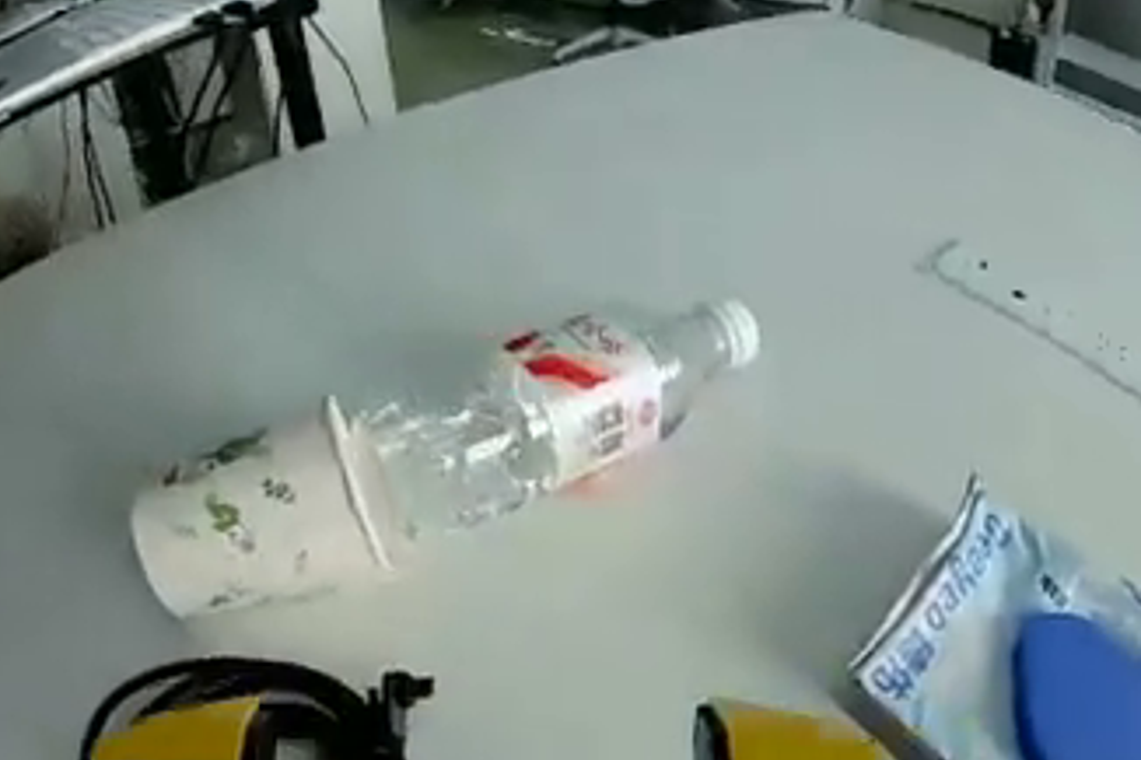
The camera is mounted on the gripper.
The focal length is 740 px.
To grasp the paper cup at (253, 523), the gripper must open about 6 centimetres.
